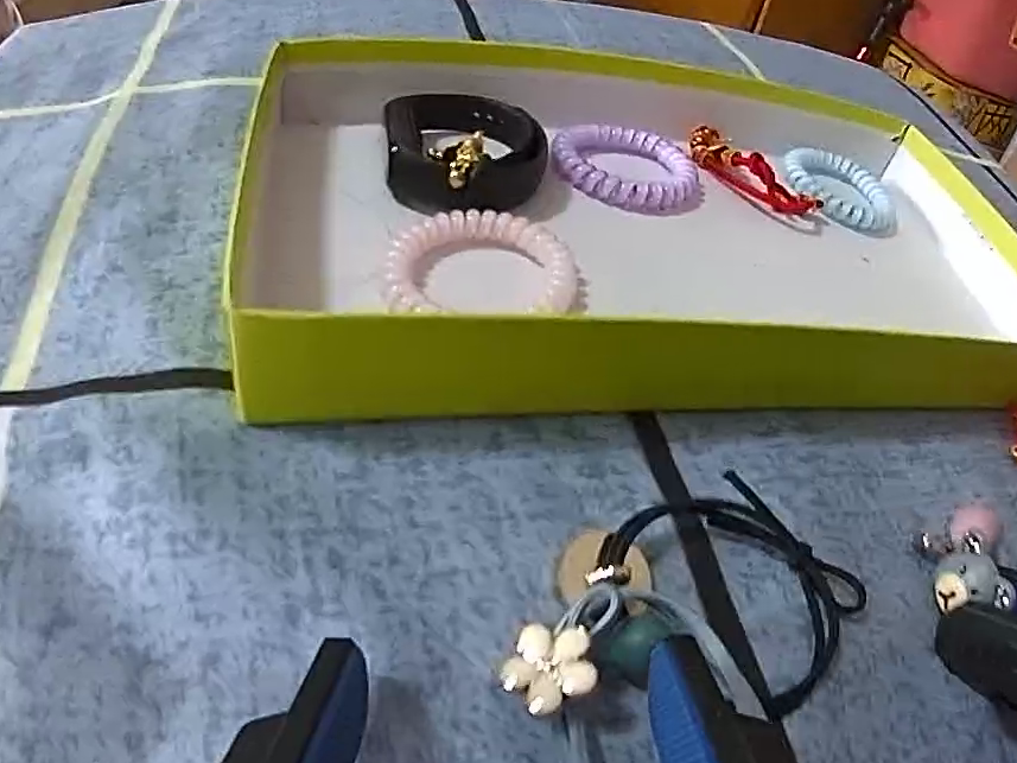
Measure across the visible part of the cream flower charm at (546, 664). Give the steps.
Real span ≈ 1.6 cm
Opposite edges: (538, 623), (556, 710)
Apparent span = √((556 − 538)² + (710 − 623)²) = 89 px
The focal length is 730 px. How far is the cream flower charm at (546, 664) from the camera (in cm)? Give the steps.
Depth = focal length × real span / apparent span = 730 × 1.6 / 89 = 13.1 cm
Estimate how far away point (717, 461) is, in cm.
17.0
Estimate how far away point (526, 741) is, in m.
0.126
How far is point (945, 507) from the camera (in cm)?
17.7
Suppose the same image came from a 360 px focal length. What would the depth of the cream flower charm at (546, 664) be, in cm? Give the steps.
Depth = focal length × real span / apparent span = 360 × 1.6 / 89 = 6.5 cm
